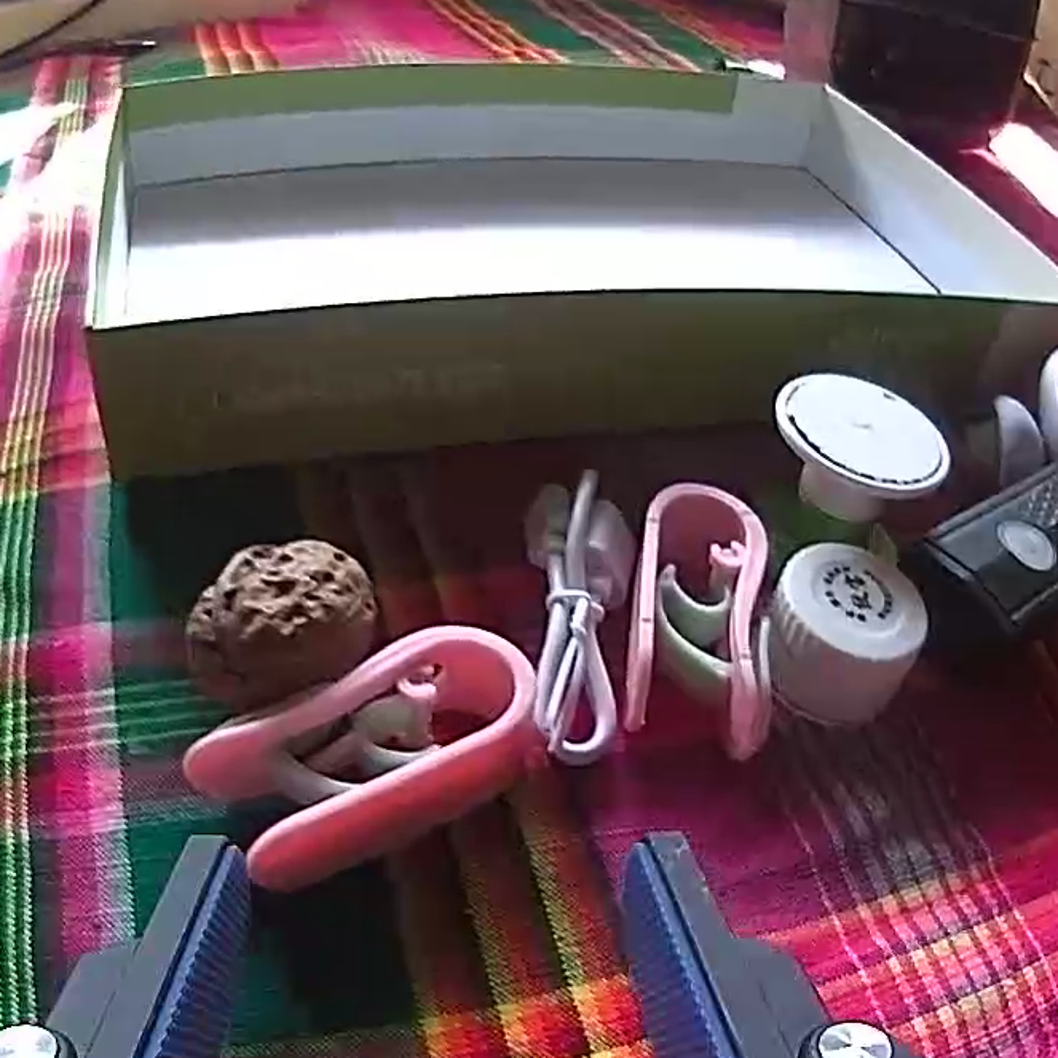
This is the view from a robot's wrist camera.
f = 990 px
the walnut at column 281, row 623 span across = 2.8cm.
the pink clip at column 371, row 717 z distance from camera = 14.1cm.
